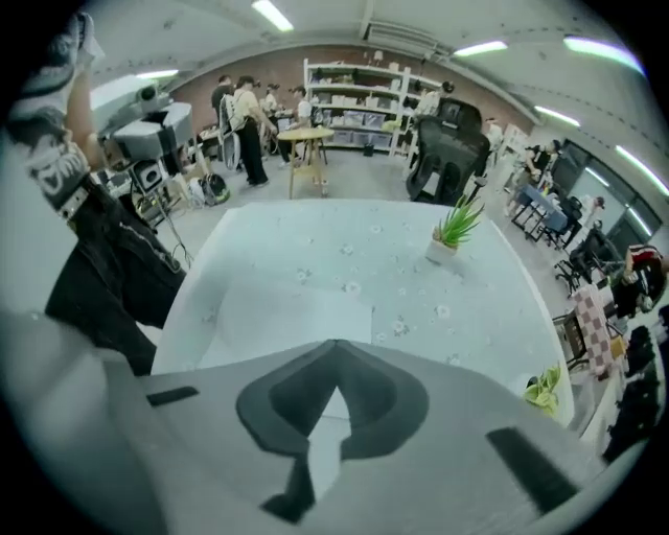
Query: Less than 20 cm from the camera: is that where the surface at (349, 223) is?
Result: No.
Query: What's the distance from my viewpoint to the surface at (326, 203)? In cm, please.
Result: Relative to the camera, the surface at (326, 203) sits at a depth of 37.9 cm.
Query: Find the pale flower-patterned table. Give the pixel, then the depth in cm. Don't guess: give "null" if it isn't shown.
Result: (313, 251), 27.9 cm
